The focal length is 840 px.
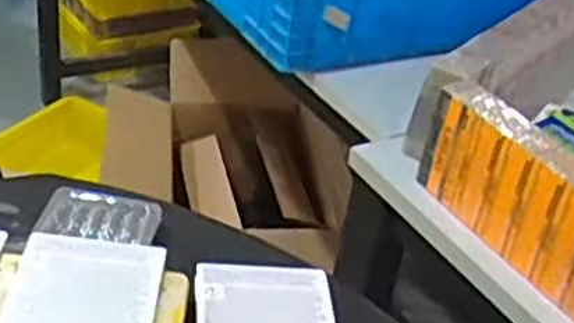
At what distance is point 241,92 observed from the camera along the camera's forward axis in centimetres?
173.6

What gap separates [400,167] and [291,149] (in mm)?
710

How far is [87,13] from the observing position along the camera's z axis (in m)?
2.520

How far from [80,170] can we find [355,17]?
117.7 centimetres

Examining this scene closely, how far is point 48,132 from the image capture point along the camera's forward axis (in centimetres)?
208.6

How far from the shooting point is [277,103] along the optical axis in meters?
1.683

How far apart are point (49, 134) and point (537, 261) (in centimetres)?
154.0

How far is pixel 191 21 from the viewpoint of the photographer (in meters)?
2.562

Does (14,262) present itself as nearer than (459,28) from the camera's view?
Yes

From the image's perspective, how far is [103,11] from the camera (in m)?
2.493

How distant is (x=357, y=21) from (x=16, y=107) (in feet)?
4.999

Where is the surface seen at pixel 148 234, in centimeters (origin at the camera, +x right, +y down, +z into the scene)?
(-12.9, 6.8, 77.2)

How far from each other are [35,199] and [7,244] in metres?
0.114

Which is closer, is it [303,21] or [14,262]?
[14,262]

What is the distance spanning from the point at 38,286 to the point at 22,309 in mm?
28

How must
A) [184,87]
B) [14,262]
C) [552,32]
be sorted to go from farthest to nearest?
[184,87]
[552,32]
[14,262]

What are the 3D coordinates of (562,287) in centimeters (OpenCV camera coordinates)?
(24.8, 11.4, 77.8)

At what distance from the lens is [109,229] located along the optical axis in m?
0.770

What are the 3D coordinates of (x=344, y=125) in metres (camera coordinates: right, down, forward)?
(0.074, -0.046, 1.102)

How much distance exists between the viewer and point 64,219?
0.765 m

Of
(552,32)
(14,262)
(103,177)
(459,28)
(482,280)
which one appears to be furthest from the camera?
(103,177)

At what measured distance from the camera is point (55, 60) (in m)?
2.317

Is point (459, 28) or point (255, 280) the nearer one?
point (255, 280)
